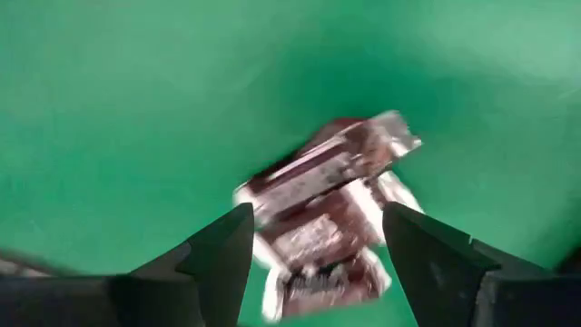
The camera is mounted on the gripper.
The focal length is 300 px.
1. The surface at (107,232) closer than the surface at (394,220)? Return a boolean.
false
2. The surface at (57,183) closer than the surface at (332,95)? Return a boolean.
false
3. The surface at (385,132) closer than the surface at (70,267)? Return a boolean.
true
